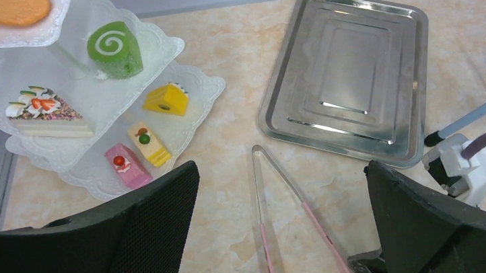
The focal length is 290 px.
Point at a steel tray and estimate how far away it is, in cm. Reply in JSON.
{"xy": [344, 101], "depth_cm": 49.1}
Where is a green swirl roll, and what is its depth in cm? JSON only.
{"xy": [114, 53], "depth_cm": 32.1}
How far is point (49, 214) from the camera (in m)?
0.406
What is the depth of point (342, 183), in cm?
42.9
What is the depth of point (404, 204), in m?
0.105
